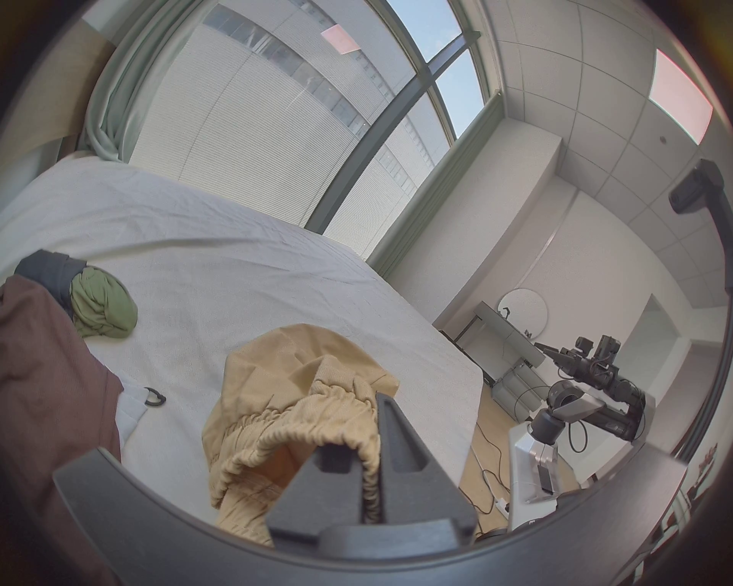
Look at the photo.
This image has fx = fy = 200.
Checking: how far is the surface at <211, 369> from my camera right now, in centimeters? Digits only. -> 23.5
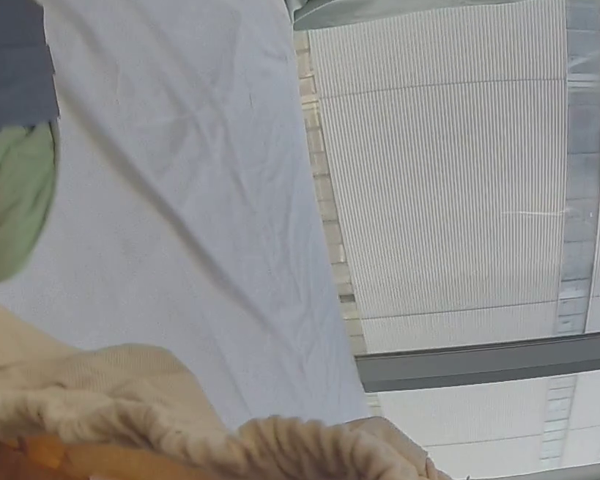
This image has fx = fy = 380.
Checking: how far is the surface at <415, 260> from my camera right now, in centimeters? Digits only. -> 136.6
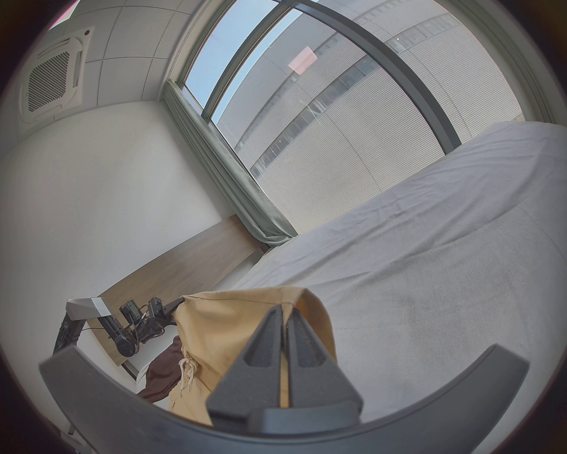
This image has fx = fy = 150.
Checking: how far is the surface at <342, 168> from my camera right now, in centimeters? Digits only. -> 100.6
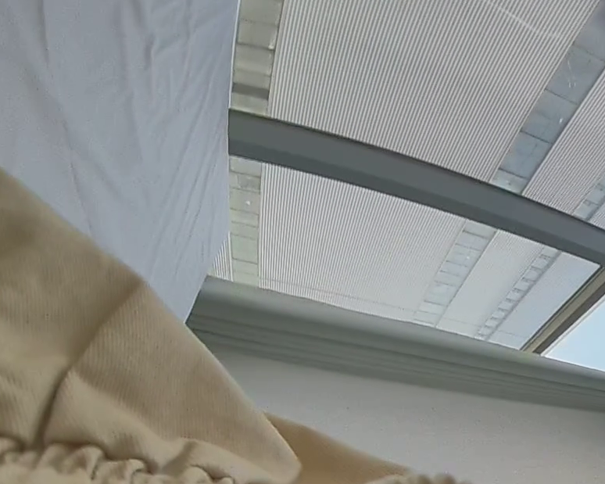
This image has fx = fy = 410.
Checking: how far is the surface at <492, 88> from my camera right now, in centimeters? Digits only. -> 122.1
